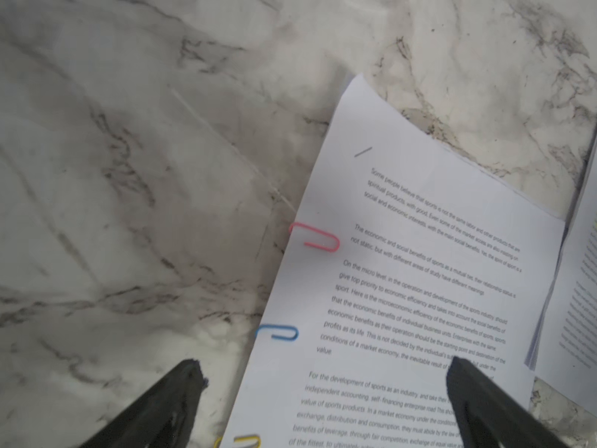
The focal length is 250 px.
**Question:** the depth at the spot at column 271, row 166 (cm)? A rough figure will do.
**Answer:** It's 13 cm away.

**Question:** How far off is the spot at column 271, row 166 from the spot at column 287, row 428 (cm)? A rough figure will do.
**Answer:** Somewhere around 12 cm.

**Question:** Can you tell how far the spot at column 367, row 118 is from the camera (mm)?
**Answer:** Approximately 142 mm.

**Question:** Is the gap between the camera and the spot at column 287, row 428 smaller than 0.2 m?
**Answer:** yes

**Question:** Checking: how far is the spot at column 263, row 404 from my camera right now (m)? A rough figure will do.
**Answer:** Somewhere near 0.12 m.

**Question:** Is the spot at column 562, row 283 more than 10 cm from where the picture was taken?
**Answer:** yes

